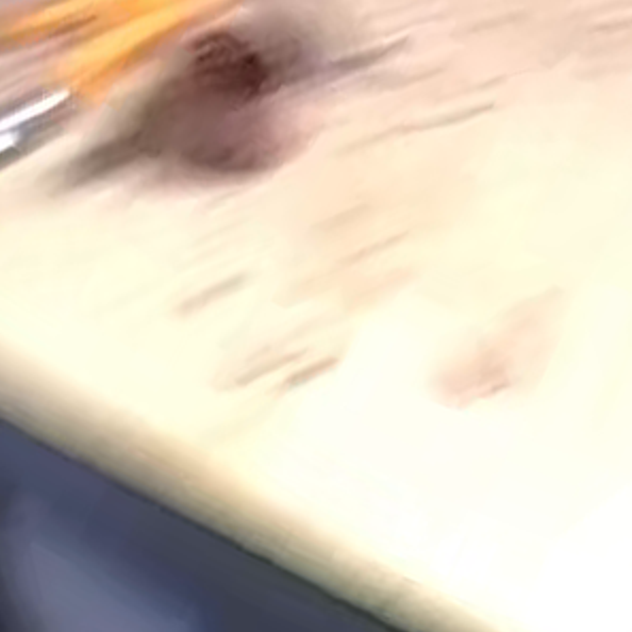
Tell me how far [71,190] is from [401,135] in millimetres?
169

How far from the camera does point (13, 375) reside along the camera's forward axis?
0.67 metres

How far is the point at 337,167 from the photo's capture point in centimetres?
78.1

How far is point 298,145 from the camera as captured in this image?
31.12 inches

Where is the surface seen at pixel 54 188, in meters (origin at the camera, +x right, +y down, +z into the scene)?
(-0.121, -0.059, 0.737)

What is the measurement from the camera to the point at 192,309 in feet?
2.42

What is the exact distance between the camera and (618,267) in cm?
82.2

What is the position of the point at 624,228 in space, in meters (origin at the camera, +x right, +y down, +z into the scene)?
(0.159, -0.045, 0.815)

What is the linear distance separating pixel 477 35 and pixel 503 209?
108 mm

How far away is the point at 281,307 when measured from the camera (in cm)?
73.3

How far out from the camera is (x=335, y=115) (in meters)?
0.79

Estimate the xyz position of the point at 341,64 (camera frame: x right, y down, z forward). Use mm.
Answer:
(13, -128, 807)

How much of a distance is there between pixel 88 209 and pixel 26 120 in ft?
0.18

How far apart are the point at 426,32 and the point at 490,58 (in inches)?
1.49

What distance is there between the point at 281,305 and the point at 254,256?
2.9cm

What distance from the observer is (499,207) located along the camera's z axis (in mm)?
796

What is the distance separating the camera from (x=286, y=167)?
30.71 inches

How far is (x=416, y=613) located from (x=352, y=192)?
237 millimetres
